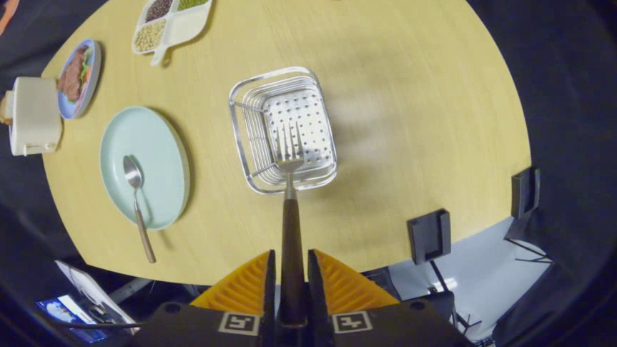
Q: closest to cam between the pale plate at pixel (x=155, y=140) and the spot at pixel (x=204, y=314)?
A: The spot at pixel (x=204, y=314) is the nearer one.
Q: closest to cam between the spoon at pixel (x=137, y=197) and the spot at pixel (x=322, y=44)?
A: The spot at pixel (x=322, y=44) is the nearer one.
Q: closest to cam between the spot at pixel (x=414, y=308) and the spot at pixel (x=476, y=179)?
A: The spot at pixel (x=414, y=308) is the nearer one.
